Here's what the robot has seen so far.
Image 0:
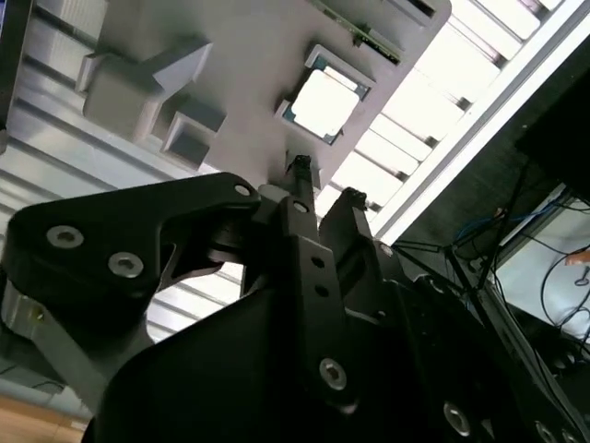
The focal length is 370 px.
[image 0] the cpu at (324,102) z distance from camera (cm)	28.4
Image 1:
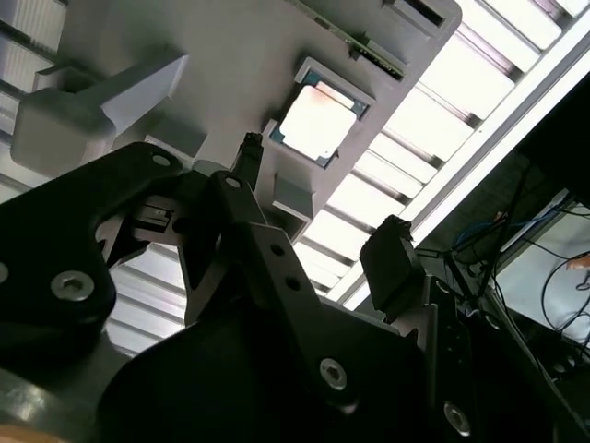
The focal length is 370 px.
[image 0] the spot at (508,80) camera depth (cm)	29.1
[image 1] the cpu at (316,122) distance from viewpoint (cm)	25.0
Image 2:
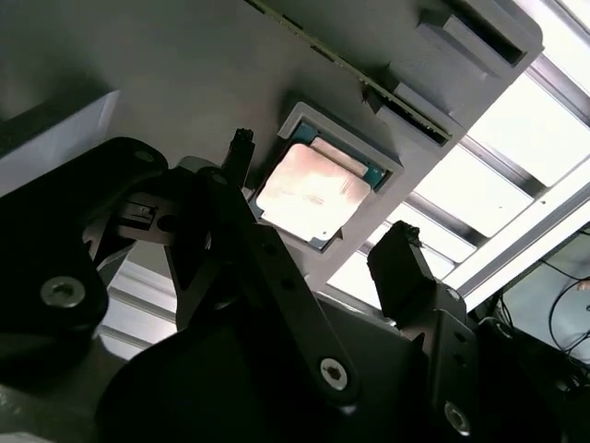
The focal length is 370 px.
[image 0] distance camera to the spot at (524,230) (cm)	122.5
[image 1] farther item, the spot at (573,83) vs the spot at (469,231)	spot at (469,231)
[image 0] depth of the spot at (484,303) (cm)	108.1
